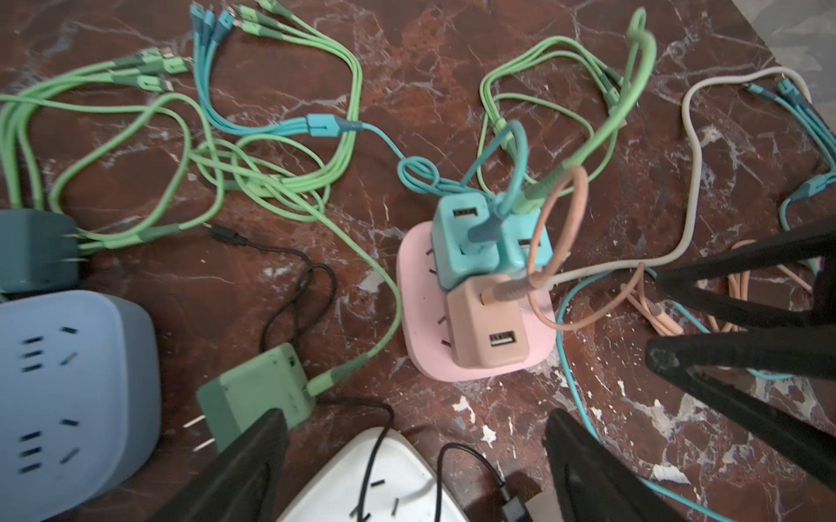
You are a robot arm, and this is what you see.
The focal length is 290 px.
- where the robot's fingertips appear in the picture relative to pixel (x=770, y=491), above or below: above
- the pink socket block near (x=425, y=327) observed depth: 18 centimeters
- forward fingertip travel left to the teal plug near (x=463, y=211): 8 centimeters
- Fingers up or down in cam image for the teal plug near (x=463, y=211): up
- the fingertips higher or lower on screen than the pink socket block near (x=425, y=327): lower
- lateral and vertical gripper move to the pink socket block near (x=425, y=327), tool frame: right 1 centimeter, down 3 centimeters
